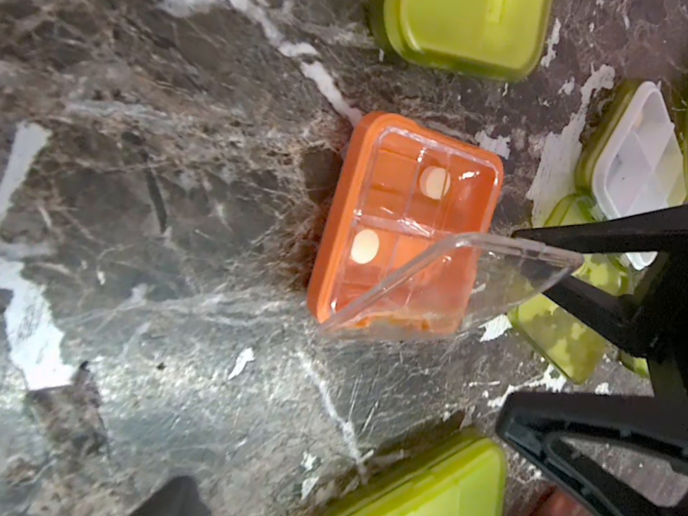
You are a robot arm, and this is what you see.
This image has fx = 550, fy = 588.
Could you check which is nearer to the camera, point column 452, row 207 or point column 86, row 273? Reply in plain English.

Closer: point column 86, row 273

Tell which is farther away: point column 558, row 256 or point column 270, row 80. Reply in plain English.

Point column 558, row 256 is the farther one.

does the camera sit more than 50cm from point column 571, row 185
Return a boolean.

False

